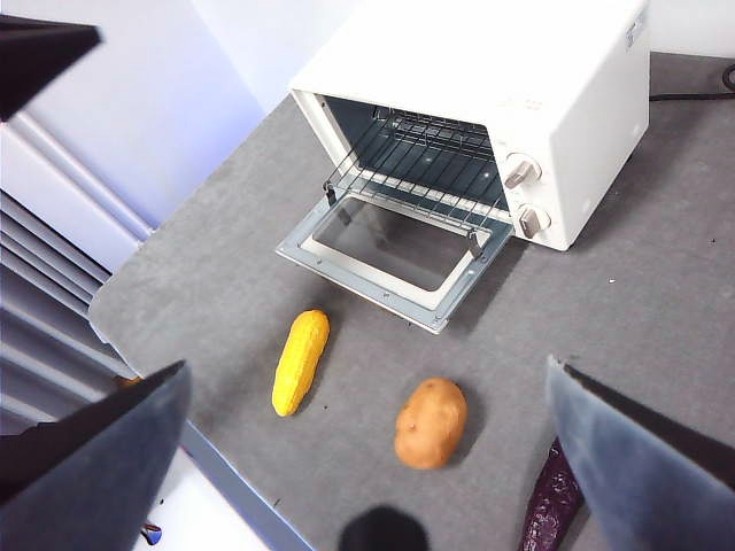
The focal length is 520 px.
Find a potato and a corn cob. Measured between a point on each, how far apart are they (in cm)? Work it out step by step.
Potato: pixel (430, 424), depth ≈ 49.0 cm
Corn cob: pixel (310, 327), depth ≈ 62.8 cm
Offset across the image ≈ 15.2 cm
Depth offset = 62.8 - 49.0 = 13.8 cm
Distance = sqrt(offset across the image^2 + depth offset^2) = sqrt(15.2^2 + 13.8^2) = 20.5 cm
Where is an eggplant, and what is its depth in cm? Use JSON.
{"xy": [557, 498], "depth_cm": 43.8}
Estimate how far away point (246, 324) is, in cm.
72.2
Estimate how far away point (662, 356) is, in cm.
49.8
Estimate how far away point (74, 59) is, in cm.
24.3
